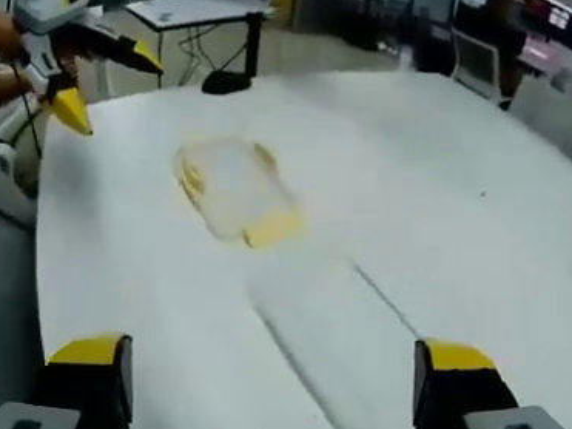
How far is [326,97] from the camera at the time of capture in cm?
63.1

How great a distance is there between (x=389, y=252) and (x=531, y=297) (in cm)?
20.0

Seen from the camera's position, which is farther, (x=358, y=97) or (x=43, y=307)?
(x=358, y=97)

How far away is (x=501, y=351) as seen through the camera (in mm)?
251

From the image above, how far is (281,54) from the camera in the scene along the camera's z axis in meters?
3.296

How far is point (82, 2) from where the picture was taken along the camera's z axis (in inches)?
9.04

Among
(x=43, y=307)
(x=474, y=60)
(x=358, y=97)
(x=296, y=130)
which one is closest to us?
(x=43, y=307)

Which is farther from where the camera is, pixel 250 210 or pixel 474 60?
pixel 474 60

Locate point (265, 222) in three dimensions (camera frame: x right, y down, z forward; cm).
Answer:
(-2.1, 0.9, 34.2)

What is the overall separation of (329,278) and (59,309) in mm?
250

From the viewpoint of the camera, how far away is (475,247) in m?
0.357

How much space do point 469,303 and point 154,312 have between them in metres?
0.303

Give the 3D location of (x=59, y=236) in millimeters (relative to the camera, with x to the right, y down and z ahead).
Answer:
(-238, 27, 284)

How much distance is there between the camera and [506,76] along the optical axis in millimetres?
1602

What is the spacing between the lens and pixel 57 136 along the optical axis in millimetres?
419

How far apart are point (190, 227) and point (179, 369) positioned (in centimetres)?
15.1

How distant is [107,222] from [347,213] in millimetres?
268

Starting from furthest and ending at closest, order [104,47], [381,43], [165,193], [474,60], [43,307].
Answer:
[381,43], [474,60], [165,193], [104,47], [43,307]

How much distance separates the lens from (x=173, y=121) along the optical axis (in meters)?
0.485

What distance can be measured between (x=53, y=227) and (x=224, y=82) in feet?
1.374

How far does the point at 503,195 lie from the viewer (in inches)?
18.04

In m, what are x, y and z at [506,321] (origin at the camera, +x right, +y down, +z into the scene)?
(0.237, 0.117, 0.278)

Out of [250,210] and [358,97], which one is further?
[358,97]
